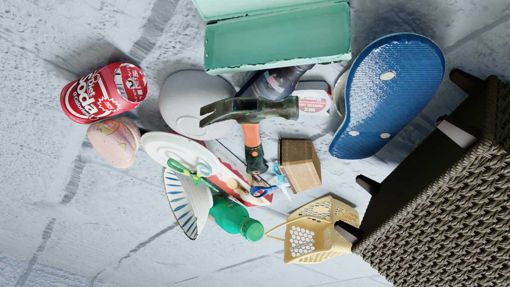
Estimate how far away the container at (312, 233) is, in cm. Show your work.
Edges: (267, 237), (356, 210)
True span ~ 21.4 cm
Apparent span = sqrt((356 - 267)**2 + (237 - 210)**2) = 93 px
Focal length ~ 370 px
Distance = focal length * true span / apparent span = 370 * 21.4 / 93 = 85.1 cm
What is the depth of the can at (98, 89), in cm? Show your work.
Edges: (62, 109), (145, 77)
True span ~ 14.4 cm
Apparent span = sqrt((145 - 62)**2 + (109 - 77)**2) = 89 px
Distance = focal length * true span / apparent span = 370 * 14.4 / 89 = 59.9 cm
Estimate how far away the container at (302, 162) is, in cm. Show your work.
Edges: (297, 138), (297, 193)
True span ~ 10.3 cm
Apparent span = 193 - 138 = 55 px
Distance = focal length * true span / apparent span = 370 * 10.3 / 55 = 69.3 cm
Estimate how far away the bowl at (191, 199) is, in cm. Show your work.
Edges: (169, 169), (194, 240)
True span ~ 17.3 cm
Apparent span = sqrt((194 - 169)**2 + (240 - 169)**2) = 75 px
Distance = focal length * true span / apparent span = 370 * 17.3 / 75 = 85.3 cm
